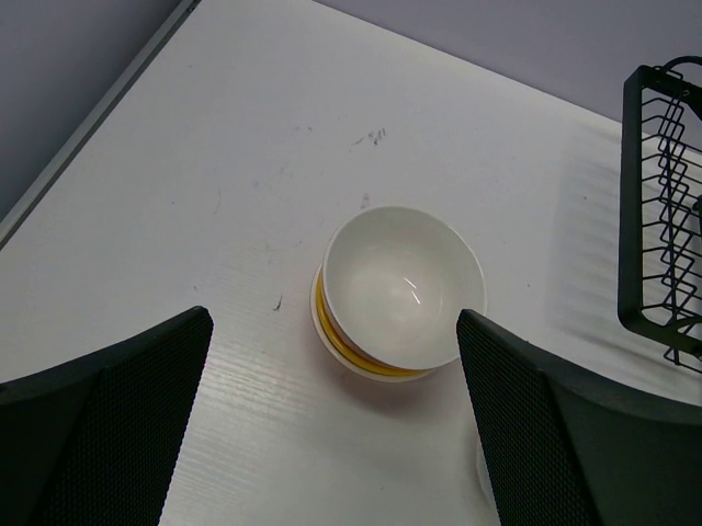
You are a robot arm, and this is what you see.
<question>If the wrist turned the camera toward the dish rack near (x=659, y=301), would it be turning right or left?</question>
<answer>right</answer>
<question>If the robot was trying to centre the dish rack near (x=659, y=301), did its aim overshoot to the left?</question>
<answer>yes</answer>
